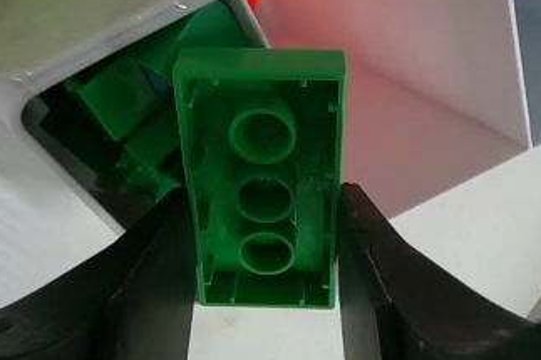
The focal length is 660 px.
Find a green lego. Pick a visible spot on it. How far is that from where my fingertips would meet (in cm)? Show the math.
Where the fingertips would meet: at (268, 201), depth ≈ 14.9 cm
Green lego: at (260, 111), depth ≈ 12.0 cm
Ahead = object depth − fingertip depth = 12.0 − 14.9 = -2.9 cm
Right of the fingertips ≈ 0.0 cm
Down from the fingertips ≈ -2.0 cm
Total distance = √(ahead² + right² + down²) = √((-2.9)² + 0.0² + (-2.0)²) = 3.5 cm
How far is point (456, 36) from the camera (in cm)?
17.6
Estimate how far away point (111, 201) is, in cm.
15.3
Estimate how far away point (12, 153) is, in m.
0.21
